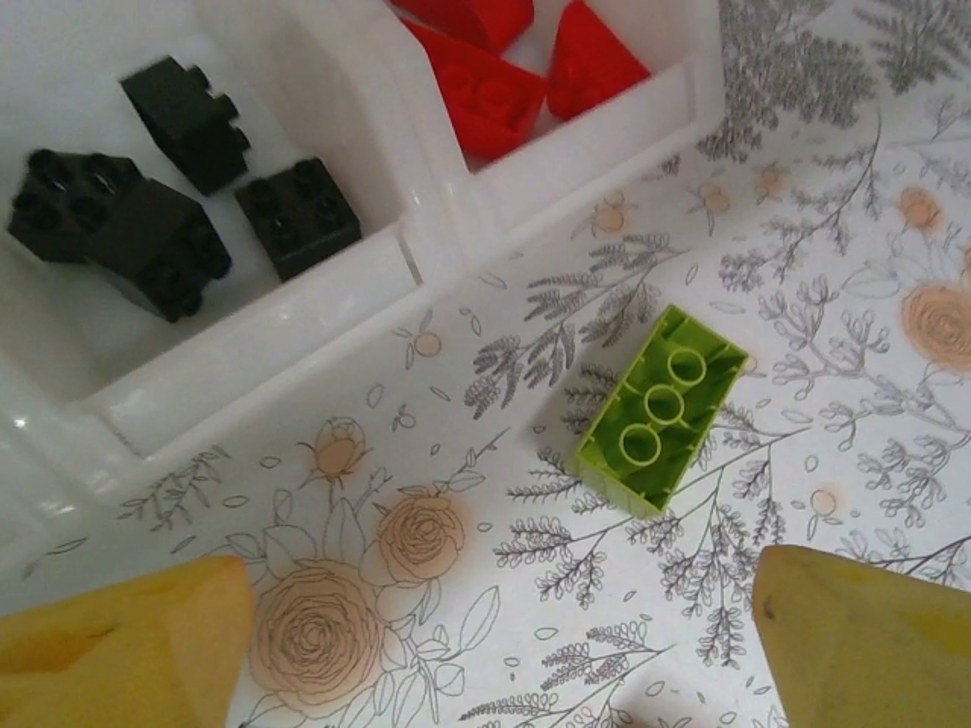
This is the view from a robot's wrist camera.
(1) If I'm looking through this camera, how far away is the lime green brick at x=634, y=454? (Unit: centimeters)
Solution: About 19 centimeters
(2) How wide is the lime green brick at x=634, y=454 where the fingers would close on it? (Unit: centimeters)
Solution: About 3 centimeters
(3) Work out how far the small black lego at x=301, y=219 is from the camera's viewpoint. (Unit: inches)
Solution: About 8 inches
